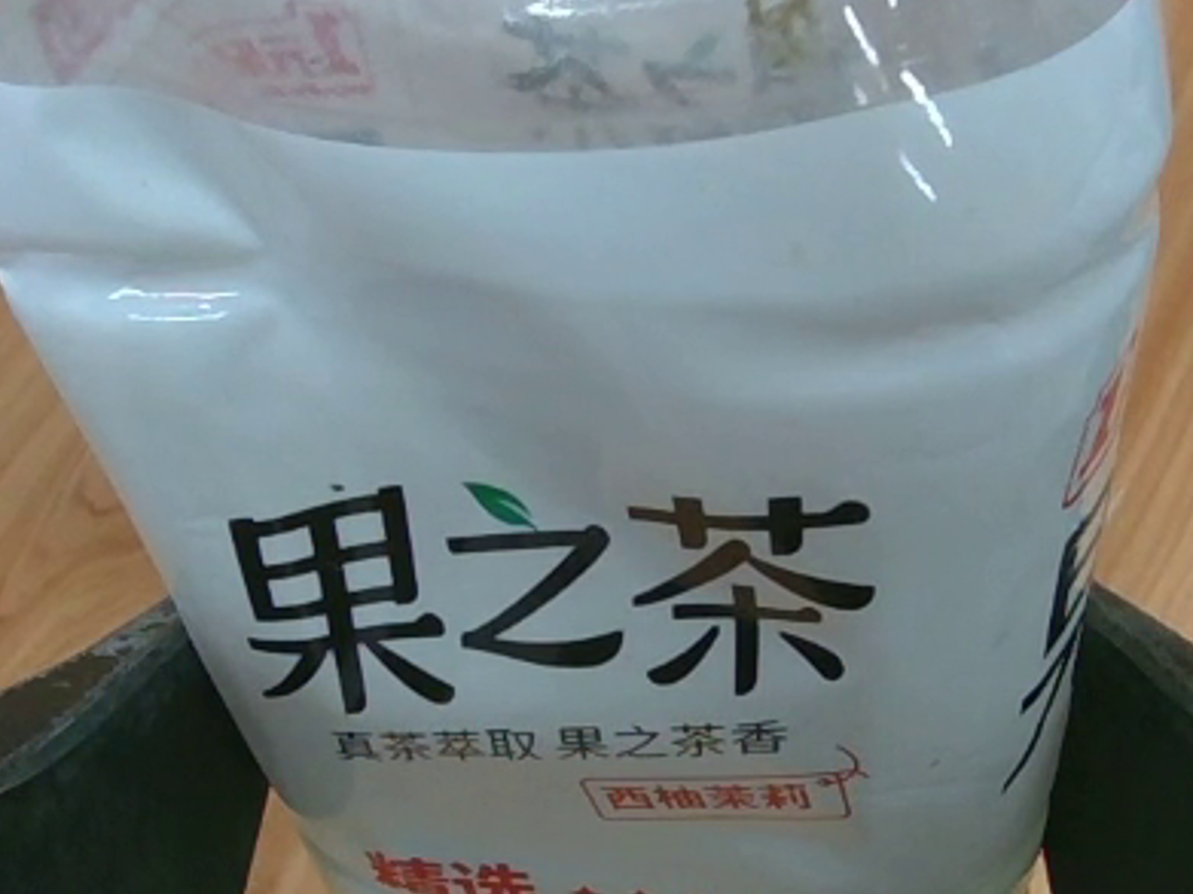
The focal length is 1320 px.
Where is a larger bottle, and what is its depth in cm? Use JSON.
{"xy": [562, 80], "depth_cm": 7.4}
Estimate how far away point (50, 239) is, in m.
0.08
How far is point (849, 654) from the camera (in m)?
0.09
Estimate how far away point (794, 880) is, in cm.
11.2
